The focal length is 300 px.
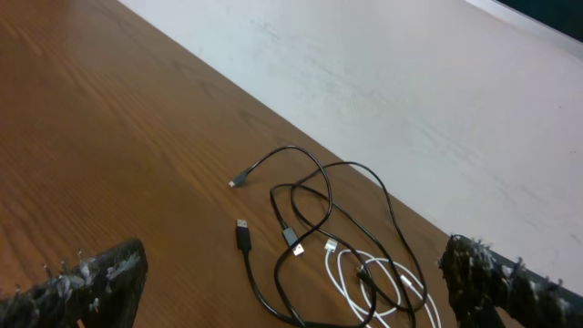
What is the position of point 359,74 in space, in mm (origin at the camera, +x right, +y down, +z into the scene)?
(137, -171, 573)

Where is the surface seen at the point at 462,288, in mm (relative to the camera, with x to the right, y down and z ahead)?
(46, 33, 77)

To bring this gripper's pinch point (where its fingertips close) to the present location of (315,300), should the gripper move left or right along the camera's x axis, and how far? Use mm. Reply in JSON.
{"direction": "right", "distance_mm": 29}

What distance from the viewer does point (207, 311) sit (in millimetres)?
248

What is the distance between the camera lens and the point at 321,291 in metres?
0.322

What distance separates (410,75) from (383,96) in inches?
2.35

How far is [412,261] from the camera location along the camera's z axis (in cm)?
44.8

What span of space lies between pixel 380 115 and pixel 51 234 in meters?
0.528

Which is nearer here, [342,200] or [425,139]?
[342,200]

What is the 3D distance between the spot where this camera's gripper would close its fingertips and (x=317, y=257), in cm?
28.1

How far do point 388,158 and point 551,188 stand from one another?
10.65 inches

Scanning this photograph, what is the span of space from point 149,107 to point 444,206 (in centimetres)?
56.2

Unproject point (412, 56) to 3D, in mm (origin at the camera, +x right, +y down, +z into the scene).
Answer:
(222, -190, 528)

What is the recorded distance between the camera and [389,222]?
0.508m

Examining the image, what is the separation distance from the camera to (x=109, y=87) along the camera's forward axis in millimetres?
444

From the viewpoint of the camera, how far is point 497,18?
46.6cm

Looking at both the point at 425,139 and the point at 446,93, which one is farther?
the point at 425,139

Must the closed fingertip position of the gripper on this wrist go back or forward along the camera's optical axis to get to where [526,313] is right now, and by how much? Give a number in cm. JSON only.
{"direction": "back", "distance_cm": 3.6}

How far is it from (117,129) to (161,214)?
14.9cm

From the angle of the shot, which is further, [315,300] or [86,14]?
[86,14]

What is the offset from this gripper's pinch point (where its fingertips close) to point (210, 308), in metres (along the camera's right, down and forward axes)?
(-0.066, 0.090, 0.157)

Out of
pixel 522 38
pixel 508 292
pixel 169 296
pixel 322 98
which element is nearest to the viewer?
pixel 508 292

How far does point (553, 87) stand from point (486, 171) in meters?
0.162

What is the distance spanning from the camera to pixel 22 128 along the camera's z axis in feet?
1.015

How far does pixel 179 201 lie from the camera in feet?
1.082

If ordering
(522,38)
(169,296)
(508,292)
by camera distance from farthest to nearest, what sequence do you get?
(522,38) → (169,296) → (508,292)

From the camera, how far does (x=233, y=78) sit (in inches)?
27.35
